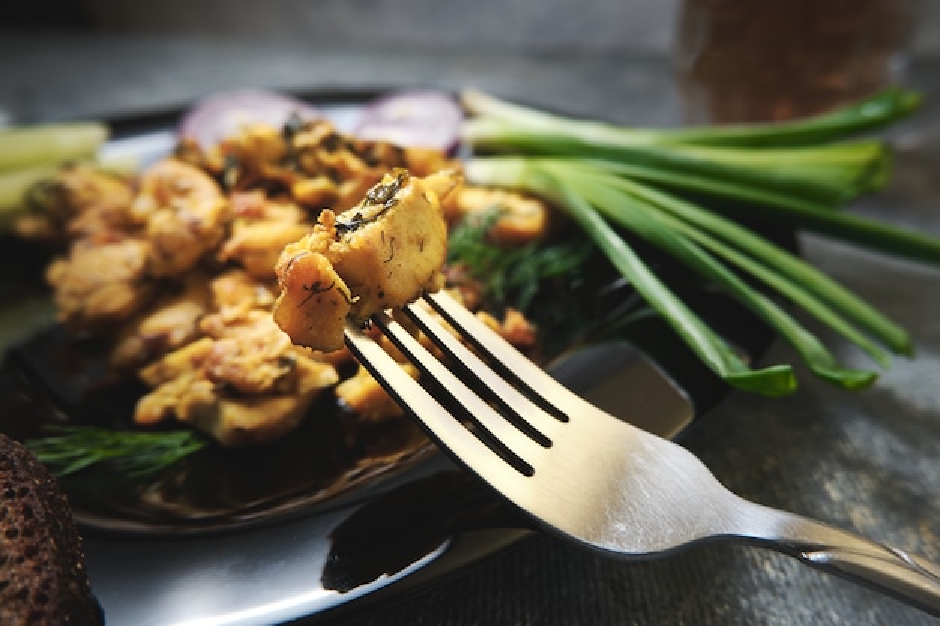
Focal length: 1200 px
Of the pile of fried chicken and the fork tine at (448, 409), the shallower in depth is the fork tine.
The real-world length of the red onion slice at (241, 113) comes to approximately 0.048 m.
